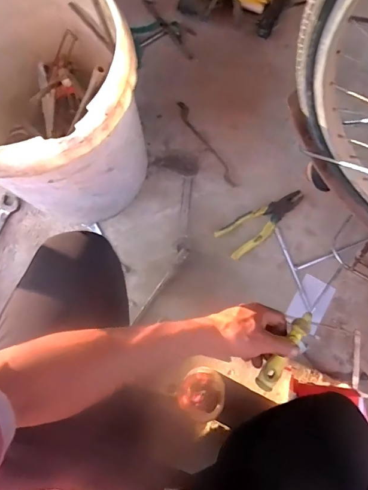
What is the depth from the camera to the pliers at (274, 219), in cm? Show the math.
Edge pixels: (214, 235), (303, 194)
Real size across the view ≈ 19.9 cm
Size in pixels = sqrt((303 - 214)^2 + (235 - 194)^2) = 98 px
Focal length ≈ 370 px
Depth = focal length * real size / size in pixels = 370 * 19.9 / 98 = 75.1 cm
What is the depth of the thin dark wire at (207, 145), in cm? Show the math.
Edge pixels: (177, 102), (235, 186)
Real size across the view ≈ 22.2 cm
Size in pixels = sqrt((235 - 177)^2 + (186 - 102)^2) = 102 px
Depth = focal length * real size / size in pixels = 370 * 22.2 / 102 = 80.5 cm
